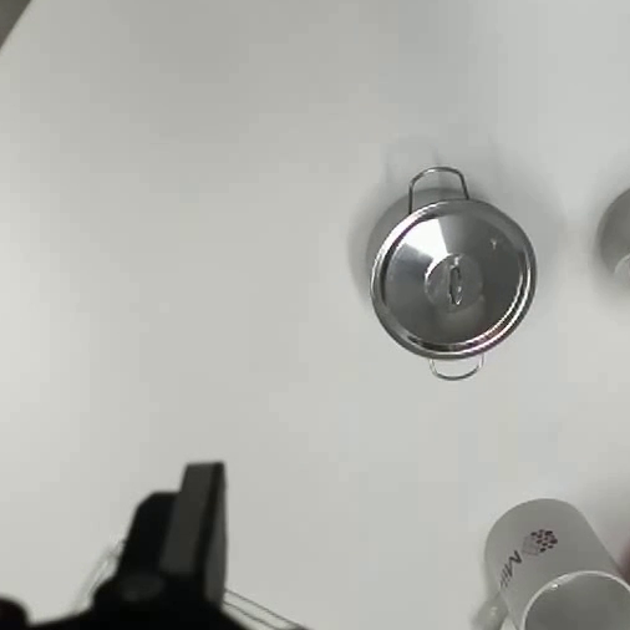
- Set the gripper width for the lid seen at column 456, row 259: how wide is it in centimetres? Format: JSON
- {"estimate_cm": 9.7}
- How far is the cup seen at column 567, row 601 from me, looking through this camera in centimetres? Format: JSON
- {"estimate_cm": 67.2}
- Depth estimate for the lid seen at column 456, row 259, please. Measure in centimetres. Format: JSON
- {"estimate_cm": 55.6}
